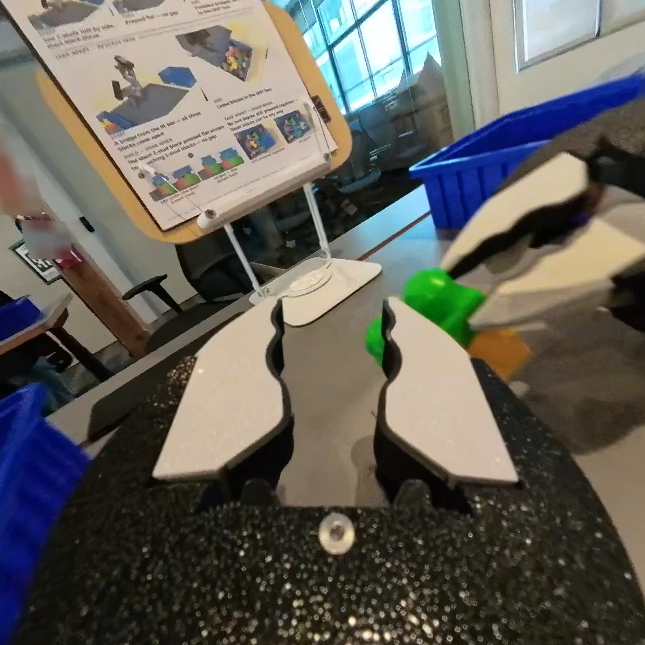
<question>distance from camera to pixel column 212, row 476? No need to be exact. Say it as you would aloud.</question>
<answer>Six centimetres.</answer>
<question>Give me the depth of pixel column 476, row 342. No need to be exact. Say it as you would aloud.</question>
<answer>Sixteen centimetres.</answer>
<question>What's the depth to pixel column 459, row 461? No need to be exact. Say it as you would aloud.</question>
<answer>Six centimetres.</answer>
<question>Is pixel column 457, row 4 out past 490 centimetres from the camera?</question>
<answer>No.</answer>
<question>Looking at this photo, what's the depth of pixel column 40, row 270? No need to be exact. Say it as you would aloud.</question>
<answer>Two hundred twenty-four centimetres.</answer>
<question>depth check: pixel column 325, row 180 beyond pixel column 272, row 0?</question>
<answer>No.</answer>
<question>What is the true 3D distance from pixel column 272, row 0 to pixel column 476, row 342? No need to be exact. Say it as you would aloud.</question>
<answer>Six hundred thirty-four centimetres.</answer>
